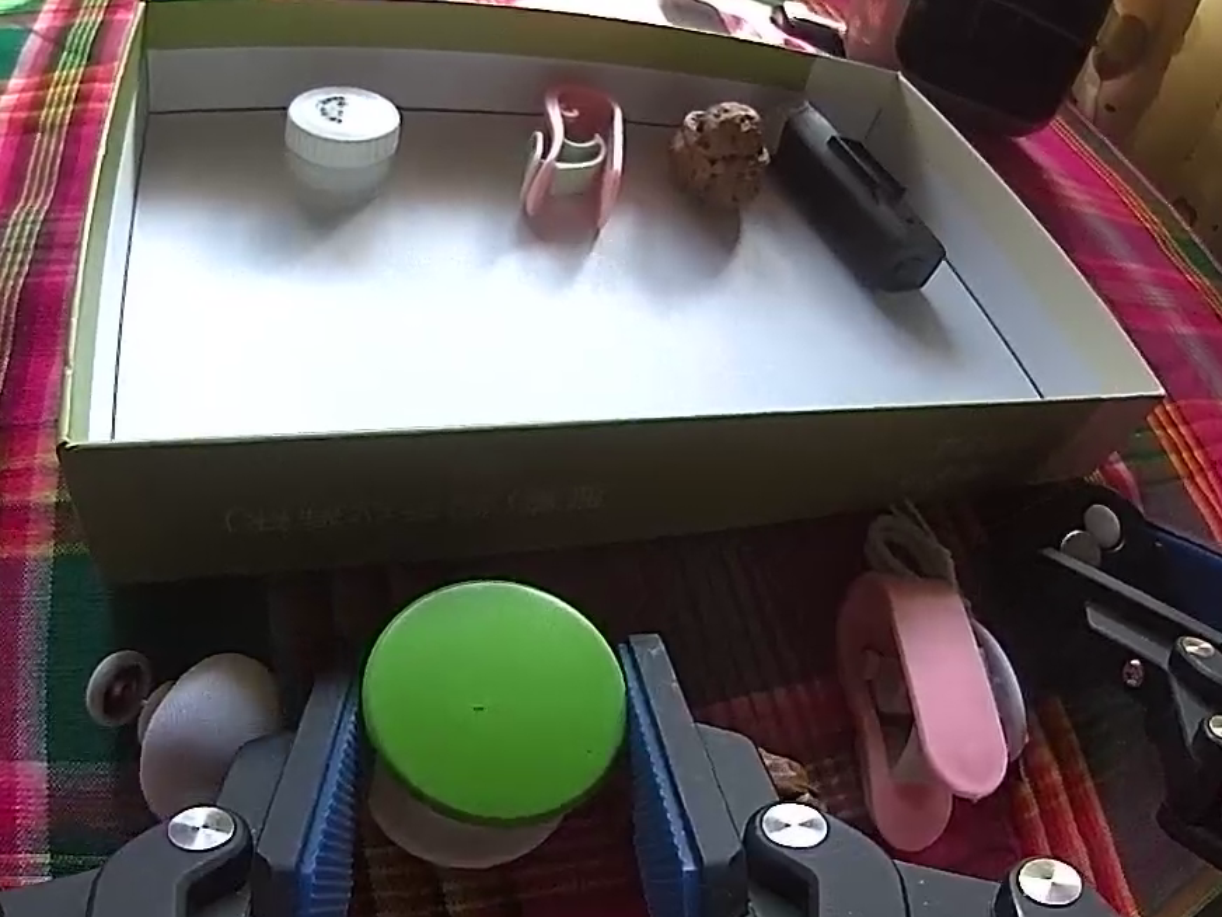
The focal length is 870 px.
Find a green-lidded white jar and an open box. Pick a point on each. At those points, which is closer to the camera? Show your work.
Green-lidded white jar: pixel (493, 701), depth ≈ 10.3 cm
Open box: pixel (606, 487), depth ≈ 13.6 cm
Comparison: 10.3 < 13.6
Closer to the camera: green-lidded white jar
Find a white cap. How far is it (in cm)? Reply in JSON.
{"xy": [339, 140], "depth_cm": 18.5}
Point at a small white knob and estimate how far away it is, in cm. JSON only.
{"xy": [206, 714], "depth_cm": 10.2}
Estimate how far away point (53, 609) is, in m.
0.128
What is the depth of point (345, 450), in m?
0.114
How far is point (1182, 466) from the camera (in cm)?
21.9
